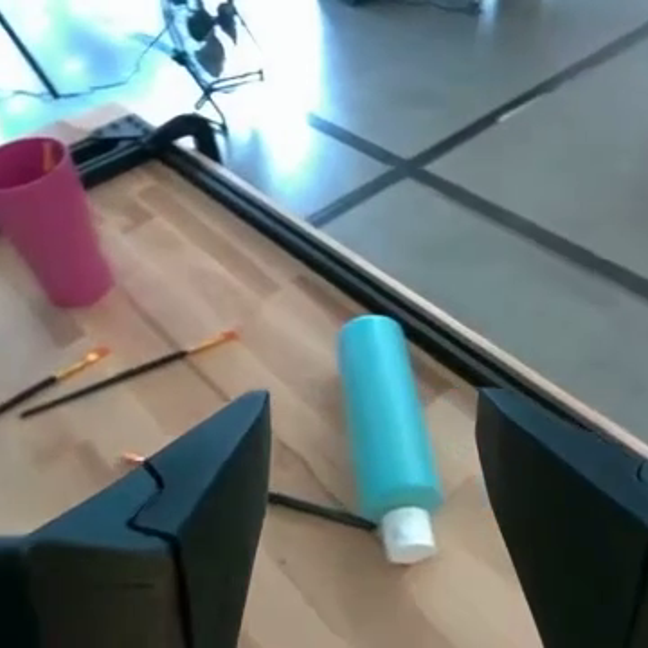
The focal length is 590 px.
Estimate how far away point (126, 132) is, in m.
0.68
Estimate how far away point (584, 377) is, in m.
1.43
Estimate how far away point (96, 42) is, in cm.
316.9
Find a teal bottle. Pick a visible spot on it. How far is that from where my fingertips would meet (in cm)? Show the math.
Where the fingertips would meet: at (389, 419), depth ~ 10.9 cm
Teal bottle: at (386, 423), depth ~ 35.3 cm
Ahead = object depth - fingertip depth = 35.3 - 10.9 = 24.4 cm
Right of the fingertips ~ 2.2 cm
Down from the fingertips ~ 4.5 cm
Total distance = sqrt(ahead**2 + right**2 + down**2) = sqrt(24.4**2 + 2.2**2 + 4.5**2) = 24.9 cm
